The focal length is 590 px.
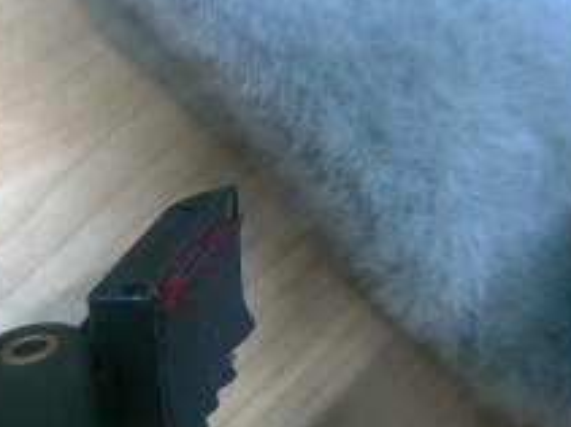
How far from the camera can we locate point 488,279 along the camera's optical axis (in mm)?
91

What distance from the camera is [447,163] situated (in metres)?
0.09

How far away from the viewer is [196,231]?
8.7cm

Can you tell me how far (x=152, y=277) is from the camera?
7.5 centimetres

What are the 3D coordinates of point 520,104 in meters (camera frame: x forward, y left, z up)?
(0.091, -0.038, 0.018)

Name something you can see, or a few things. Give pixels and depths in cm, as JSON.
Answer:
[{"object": "fur", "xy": [423, 120], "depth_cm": 9.2}]

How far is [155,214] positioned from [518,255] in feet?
0.25

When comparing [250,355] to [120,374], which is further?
[250,355]

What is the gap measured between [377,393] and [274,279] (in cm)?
3.2

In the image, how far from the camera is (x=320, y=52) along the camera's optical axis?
9.3 centimetres

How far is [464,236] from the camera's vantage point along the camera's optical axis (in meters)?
0.09

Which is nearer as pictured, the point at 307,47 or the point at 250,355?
the point at 307,47

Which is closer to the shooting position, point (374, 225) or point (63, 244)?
point (374, 225)

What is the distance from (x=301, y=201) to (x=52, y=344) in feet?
0.20

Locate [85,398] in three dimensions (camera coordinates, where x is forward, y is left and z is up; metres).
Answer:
(0.064, 0.020, -0.019)

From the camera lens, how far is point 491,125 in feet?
0.30

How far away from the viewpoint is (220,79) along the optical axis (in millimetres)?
101

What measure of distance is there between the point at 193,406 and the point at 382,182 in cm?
4.3
